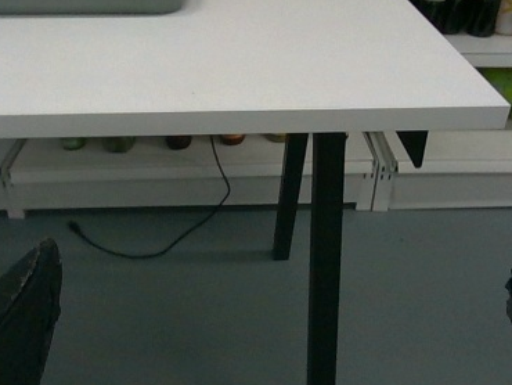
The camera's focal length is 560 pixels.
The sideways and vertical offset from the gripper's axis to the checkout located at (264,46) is 1.1 cm to the right and 12.7 cm down.
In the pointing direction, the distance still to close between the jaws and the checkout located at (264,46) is 41.1 cm.
